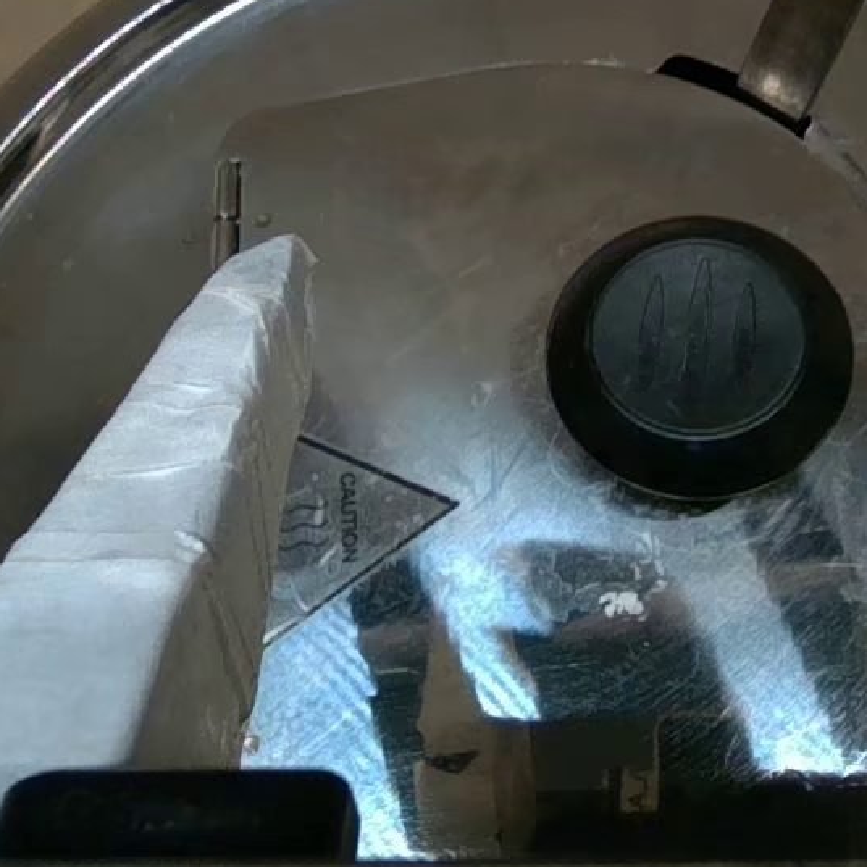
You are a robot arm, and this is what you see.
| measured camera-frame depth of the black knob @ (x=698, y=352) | 0.148 m. |
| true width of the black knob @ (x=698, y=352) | 0.043 m. |
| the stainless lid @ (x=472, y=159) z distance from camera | 0.173 m. |
